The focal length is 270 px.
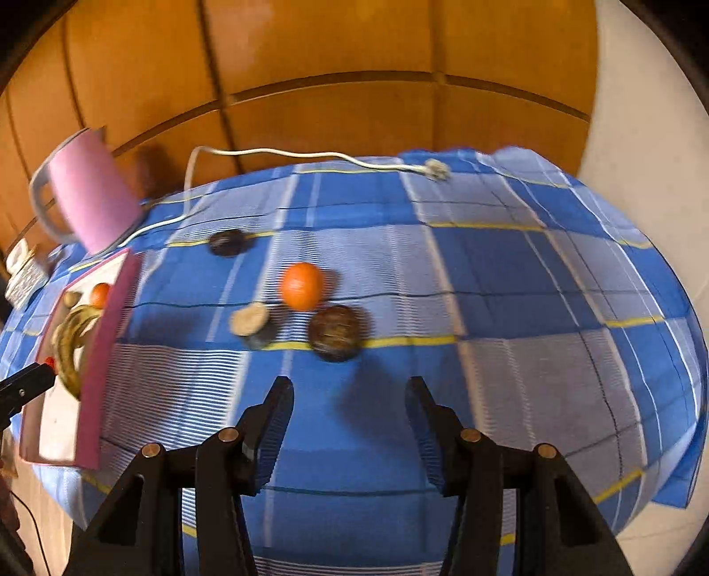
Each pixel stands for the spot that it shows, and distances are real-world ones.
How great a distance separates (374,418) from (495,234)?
0.251 metres

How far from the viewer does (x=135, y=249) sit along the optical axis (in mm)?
330

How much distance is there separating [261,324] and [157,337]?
0.128m

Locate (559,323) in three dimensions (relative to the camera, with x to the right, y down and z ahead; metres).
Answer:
(0.196, 0.013, 0.198)

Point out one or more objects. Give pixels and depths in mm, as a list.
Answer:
- plug (437, 169): 354 mm
- cut dark fruit (253, 324): 199 mm
- dark round fruit (335, 332): 190 mm

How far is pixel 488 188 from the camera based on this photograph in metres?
0.351

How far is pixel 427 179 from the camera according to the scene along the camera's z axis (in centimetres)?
37.2

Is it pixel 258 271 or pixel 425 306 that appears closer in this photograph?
pixel 425 306

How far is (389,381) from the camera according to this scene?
0.184 meters

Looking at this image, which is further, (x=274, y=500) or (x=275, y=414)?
(x=274, y=500)

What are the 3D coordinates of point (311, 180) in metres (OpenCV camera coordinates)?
(-0.056, -0.196, 0.382)

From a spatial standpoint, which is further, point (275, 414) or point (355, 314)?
point (355, 314)

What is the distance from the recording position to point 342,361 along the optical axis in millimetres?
193

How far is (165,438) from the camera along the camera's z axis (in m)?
0.158

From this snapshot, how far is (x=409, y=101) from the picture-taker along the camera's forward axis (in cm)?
36.6

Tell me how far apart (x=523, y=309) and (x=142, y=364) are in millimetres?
361

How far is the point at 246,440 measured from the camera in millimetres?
73

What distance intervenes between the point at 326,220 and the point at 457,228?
15.6 cm
